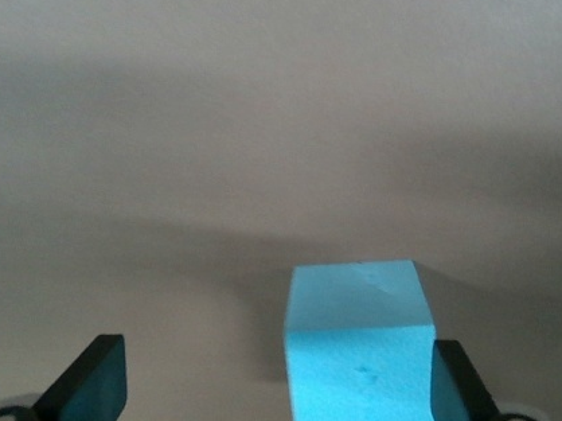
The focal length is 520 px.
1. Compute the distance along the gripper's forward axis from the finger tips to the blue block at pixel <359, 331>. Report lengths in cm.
4
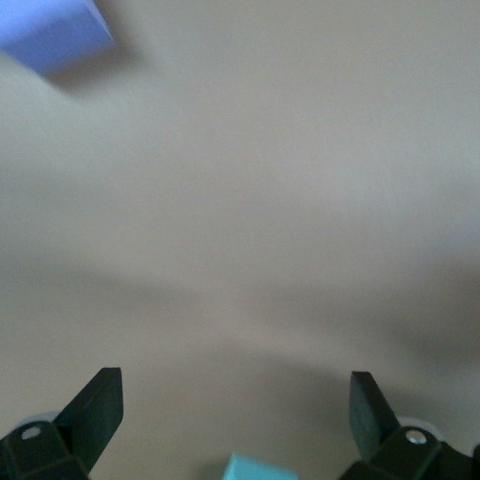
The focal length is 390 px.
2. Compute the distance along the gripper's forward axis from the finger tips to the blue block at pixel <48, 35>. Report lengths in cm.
9
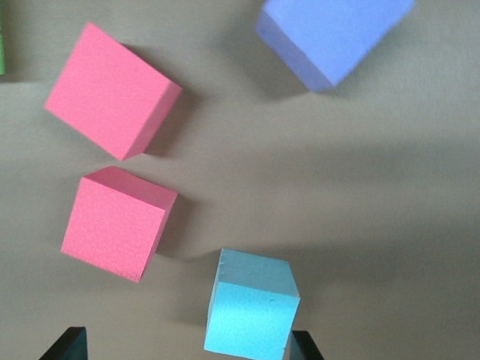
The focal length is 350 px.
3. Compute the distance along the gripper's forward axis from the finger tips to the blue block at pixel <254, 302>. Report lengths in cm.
8
